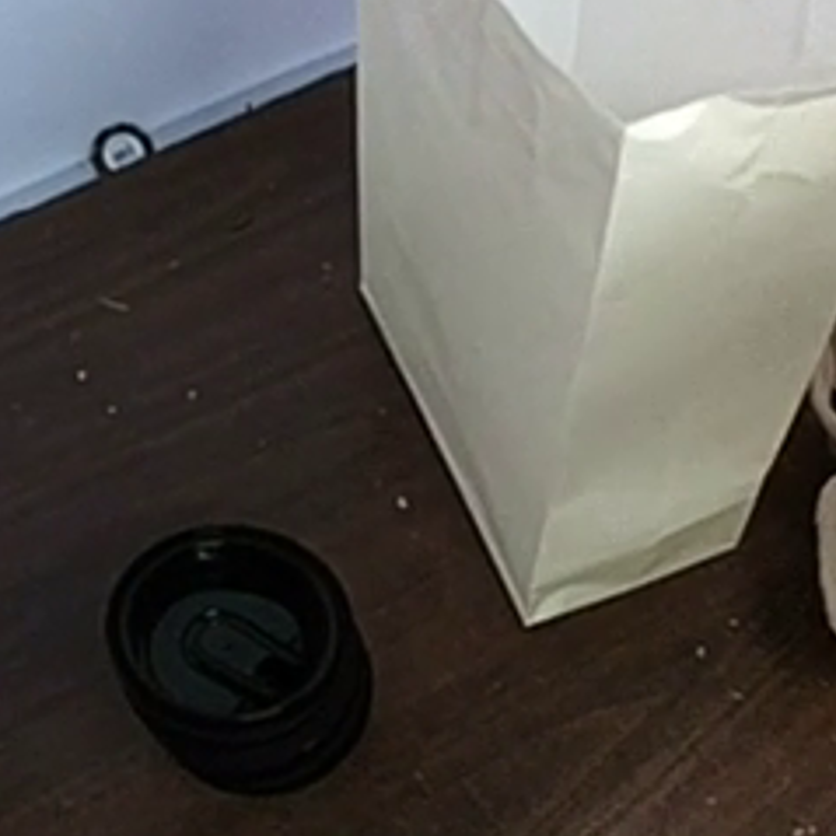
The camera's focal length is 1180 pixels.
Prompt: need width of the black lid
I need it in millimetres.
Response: ~85 mm.

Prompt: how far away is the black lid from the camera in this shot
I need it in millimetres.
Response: ~428 mm.

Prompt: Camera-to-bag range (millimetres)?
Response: ~298 mm.

